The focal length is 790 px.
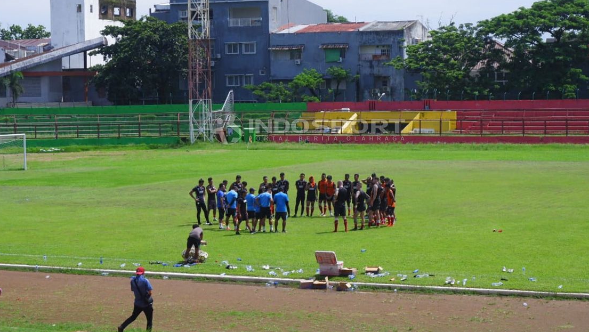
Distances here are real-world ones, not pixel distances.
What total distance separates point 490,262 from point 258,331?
7637mm

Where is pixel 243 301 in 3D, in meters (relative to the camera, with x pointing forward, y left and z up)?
(17.86, 1.16, -3.07)

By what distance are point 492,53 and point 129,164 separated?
41.9 metres

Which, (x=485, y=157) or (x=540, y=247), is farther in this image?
(x=485, y=157)

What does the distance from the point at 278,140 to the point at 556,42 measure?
2904 centimetres

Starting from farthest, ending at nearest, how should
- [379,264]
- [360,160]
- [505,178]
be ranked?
1. [360,160]
2. [505,178]
3. [379,264]

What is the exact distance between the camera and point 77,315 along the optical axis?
16.9m

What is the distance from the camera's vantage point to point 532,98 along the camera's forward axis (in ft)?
244

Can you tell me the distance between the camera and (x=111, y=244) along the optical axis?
80.8 feet

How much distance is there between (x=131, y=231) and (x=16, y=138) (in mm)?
39020

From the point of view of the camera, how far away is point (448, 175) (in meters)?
40.6

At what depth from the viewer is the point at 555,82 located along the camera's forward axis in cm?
7301

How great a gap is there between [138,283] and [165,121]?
2394 inches

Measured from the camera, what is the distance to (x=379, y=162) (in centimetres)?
4772

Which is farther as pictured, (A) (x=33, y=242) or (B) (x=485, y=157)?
(B) (x=485, y=157)

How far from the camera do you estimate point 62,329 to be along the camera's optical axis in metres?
15.6

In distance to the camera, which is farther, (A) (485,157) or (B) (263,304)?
(A) (485,157)

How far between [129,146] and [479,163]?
31.4m

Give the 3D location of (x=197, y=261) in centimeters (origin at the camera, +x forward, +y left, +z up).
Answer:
(2157, 265, -261)

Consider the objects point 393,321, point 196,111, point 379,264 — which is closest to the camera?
point 393,321

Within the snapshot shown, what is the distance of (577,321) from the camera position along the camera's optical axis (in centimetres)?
1526

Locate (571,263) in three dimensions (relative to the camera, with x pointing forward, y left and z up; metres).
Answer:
(19.73, -7.00, -2.46)

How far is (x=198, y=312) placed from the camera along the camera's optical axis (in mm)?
16984
